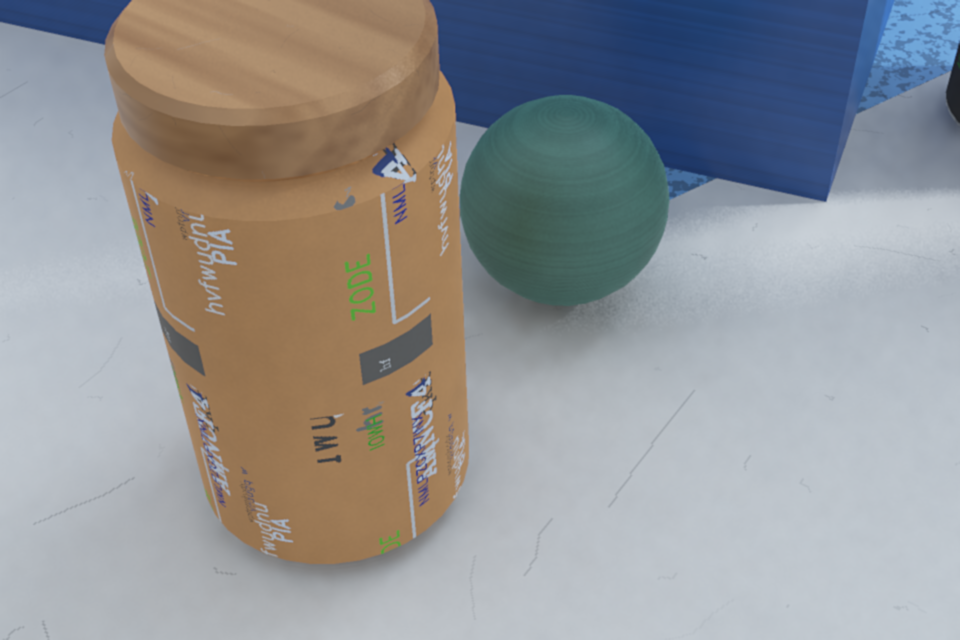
I want to know how far the ball at x=564, y=200 is from point x=214, y=319. Use m. Answer: 0.110
I want to know how far the ball at x=564, y=200 is from the camera. Use m. Answer: 0.319
Can you estimate how far the jar at x=302, y=259 is from point x=151, y=202, in m? Answer: 0.029
Tell me the distance from the viewpoint to the jar at x=302, y=259. Use m. Answer: 0.227
what's the real distance point x=336, y=573 to point x=495, y=153
Use m. Answer: 0.113
Which one is farther, camera-wise: point x=495, y=153 or point x=151, y=202? Answer: point x=495, y=153
Checking: how far is point x=873, y=70 from my camera right now, in m? Answer: 0.441
distance from camera to point x=214, y=319, in m? Answer: 0.241
